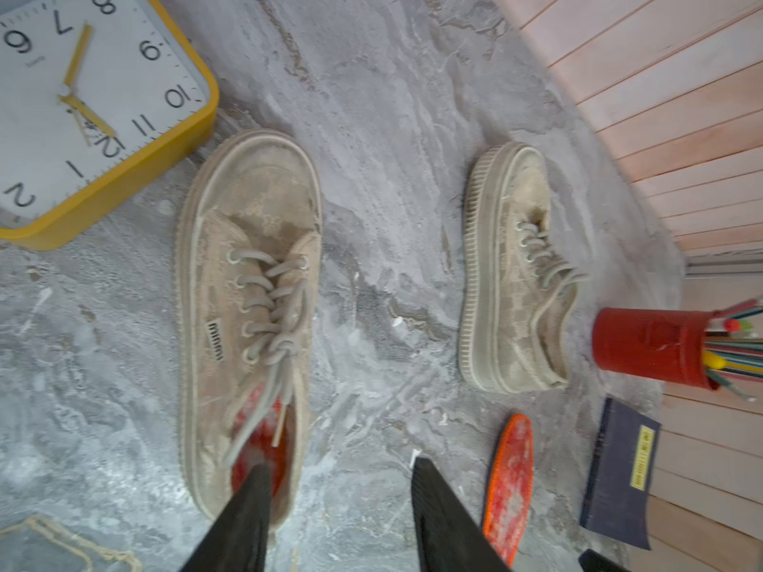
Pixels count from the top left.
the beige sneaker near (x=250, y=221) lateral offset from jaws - left 57 mm
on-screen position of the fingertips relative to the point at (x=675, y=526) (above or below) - above
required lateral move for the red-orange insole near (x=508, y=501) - right
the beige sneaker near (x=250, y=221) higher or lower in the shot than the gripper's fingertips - higher
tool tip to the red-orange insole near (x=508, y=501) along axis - 167 mm
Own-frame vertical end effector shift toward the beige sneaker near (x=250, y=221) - up
